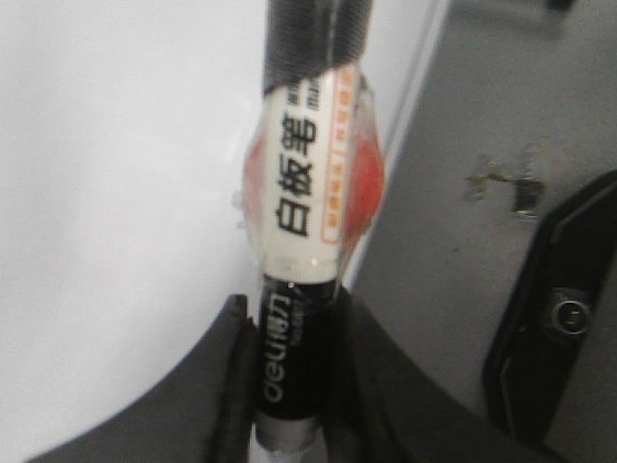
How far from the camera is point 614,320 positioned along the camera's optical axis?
0.711 meters

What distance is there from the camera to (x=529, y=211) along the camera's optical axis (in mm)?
951

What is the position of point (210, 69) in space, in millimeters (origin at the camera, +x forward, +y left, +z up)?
(286, 53, 87)

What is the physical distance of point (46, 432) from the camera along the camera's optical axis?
276 millimetres

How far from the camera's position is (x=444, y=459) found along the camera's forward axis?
0.213ft

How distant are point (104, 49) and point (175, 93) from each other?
0.135 ft

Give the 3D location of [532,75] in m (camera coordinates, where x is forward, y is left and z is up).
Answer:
(0.958, -0.395, 0.277)

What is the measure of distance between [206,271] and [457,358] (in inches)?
29.58

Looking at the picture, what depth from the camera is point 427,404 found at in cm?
8.1

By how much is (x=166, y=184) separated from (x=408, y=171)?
2.498 ft

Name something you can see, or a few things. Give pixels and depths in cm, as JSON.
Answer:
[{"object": "whiteboard", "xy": [76, 191], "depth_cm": 25.3}]

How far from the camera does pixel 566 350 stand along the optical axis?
31.23 inches

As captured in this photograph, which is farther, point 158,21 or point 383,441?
point 158,21

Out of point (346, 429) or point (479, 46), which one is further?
point (479, 46)

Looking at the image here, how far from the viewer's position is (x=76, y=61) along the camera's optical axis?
239mm

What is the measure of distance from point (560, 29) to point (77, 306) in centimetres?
96.6

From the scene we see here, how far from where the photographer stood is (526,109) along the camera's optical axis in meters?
0.958

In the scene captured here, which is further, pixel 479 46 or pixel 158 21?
pixel 479 46
